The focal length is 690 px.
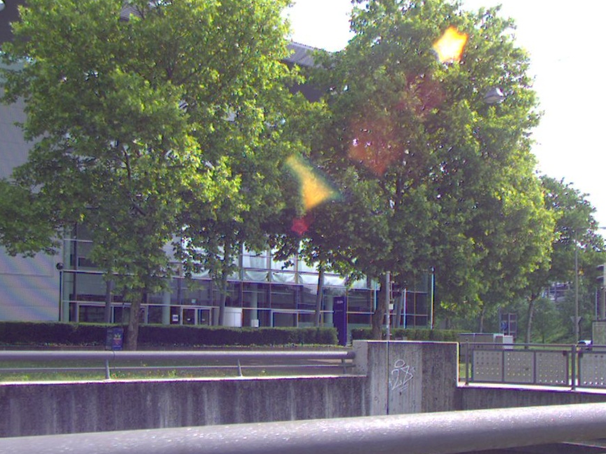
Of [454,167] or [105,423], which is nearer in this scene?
[105,423]

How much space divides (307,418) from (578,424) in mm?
4650

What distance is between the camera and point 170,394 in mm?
10151

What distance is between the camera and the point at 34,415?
882cm

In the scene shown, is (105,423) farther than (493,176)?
No

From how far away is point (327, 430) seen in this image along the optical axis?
1187 centimetres

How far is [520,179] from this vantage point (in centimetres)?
3273

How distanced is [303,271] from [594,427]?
4436 centimetres

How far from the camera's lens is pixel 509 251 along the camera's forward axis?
3124 cm

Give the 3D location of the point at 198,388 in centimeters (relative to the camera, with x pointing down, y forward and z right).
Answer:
(239, 1042, -161)

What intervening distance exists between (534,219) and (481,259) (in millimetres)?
3349

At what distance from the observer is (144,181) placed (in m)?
25.4

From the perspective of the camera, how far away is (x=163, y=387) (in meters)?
10.1

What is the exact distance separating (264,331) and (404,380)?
25.0 meters

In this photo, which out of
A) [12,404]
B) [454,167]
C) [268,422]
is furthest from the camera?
[454,167]

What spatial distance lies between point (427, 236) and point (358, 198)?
2950 mm

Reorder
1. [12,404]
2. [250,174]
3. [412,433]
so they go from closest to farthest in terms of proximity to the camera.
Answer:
[12,404]
[412,433]
[250,174]

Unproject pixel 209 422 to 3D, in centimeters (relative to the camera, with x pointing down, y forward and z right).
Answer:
(295, 1054, -147)

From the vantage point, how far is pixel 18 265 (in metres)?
40.6

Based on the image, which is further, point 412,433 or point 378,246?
point 378,246

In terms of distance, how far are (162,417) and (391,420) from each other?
4.58 meters

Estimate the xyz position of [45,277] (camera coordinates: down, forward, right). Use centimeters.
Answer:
(295, 4153, -1608)

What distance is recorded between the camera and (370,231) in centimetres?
2688
